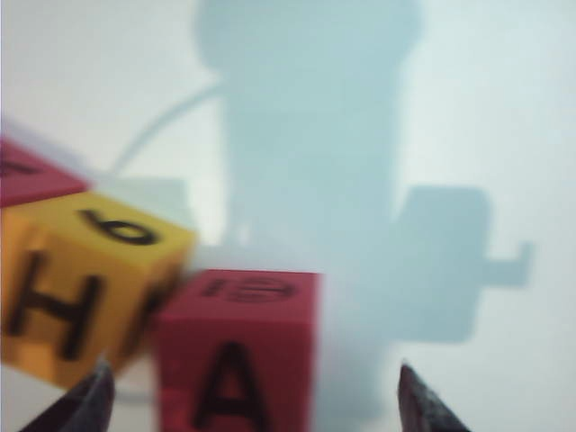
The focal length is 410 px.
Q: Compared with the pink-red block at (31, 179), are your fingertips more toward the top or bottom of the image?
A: The fingertips are nearer the bottom of the image than the pink-red block at (31, 179).
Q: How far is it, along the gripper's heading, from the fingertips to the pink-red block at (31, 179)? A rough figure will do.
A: Roughly 3 inches.
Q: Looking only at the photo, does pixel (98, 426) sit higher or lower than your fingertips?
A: Pixel (98, 426) is lower in the photo.
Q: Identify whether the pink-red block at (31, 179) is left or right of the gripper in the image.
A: My answer: left.
